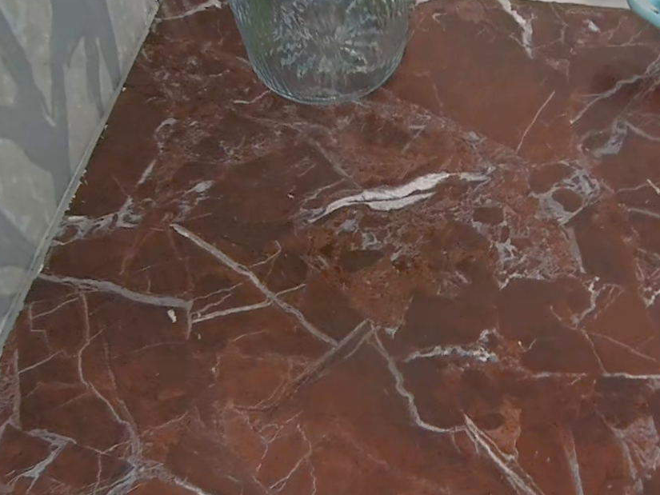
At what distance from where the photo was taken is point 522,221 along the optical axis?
0.34m

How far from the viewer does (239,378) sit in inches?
12.83

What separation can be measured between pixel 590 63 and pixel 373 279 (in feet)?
0.76

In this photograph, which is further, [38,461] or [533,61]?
[533,61]

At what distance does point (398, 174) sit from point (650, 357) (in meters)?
0.20

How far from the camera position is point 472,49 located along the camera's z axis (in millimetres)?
417

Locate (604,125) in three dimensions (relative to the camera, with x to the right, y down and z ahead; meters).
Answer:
(0.196, -0.081, 0.365)

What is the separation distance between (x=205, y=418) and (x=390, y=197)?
17.5 centimetres

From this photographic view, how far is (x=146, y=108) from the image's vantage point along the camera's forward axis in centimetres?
43.8

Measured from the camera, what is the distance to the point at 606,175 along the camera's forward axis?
1.138 ft

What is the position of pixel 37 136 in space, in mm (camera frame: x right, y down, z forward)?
(-212, -74, 447)

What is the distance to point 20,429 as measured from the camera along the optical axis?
33.5 centimetres

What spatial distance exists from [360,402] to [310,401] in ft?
0.10

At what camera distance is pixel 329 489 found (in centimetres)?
28.6

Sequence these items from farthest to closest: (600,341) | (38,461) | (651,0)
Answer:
1. (651,0)
2. (38,461)
3. (600,341)

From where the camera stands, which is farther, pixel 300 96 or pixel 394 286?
pixel 300 96

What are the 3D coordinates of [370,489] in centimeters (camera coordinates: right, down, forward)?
(2.3, 12.4, 28.2)

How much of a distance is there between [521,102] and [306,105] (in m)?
0.16

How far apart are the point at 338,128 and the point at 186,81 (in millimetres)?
127

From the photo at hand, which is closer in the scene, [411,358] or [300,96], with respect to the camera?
[411,358]

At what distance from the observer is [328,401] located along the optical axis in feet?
1.01

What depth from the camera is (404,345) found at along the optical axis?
31.7 cm

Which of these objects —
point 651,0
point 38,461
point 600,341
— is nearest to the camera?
point 600,341
